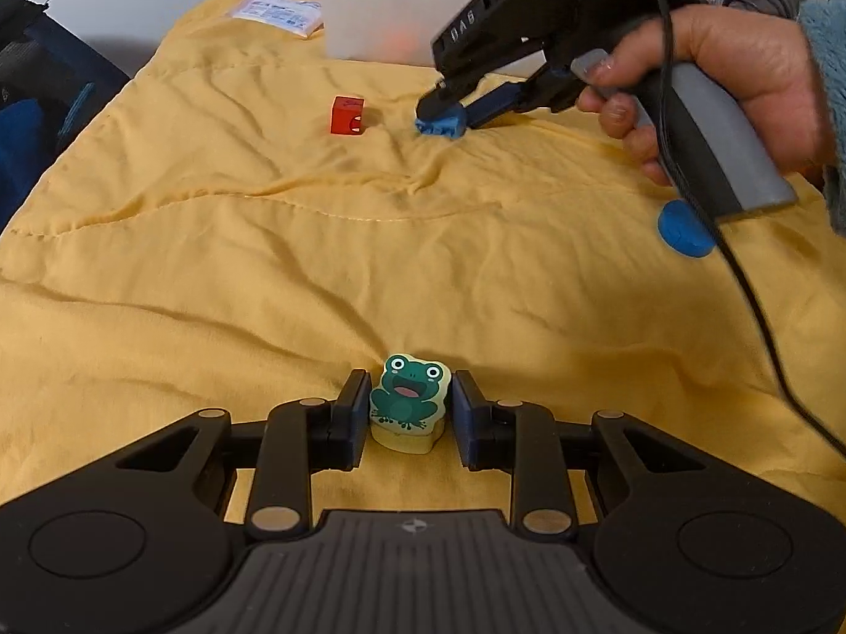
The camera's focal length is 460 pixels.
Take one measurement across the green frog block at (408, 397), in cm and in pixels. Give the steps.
Actual span ≈ 3.3 cm
Edges: (402, 453), (414, 357)
Apparent span = √((414 - 402)² + (453 - 357)²) = 97 px
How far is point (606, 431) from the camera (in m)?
0.09
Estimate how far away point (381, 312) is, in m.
0.19
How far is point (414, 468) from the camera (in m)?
0.15
